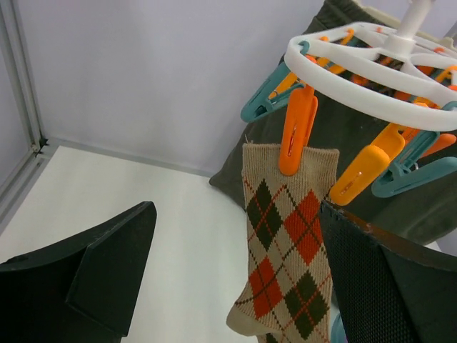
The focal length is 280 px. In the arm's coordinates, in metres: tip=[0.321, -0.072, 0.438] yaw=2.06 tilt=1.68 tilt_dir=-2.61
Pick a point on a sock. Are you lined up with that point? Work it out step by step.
Sock: at (285, 244)
Spot straight below the gripper: below the picture
Error right in the picture ~ 0.054 m
Error up in the picture ~ 0.017 m
Picture right, in the arm's axes = (cos(yaw), sin(yaw)) = (cos(2.06), sin(2.06)) = (-0.470, 0.883)
Picture up, in the arm's axes = (-sin(yaw), cos(yaw)) = (-0.883, -0.470)
Move = error right * picture right + error up * picture up = 0.054 * (-0.470, 0.883) + 0.017 * (-0.883, -0.470) = (-0.040, 0.040) m
Goal = tip + move = (0.321, -0.072) + (-0.040, 0.040) = (0.281, -0.032) m
Distance to move = sqrt((-0.040)**2 + 0.040**2) = 0.057 m
Lined up (within 0.02 m)? 0.057 >= 0.02, so no
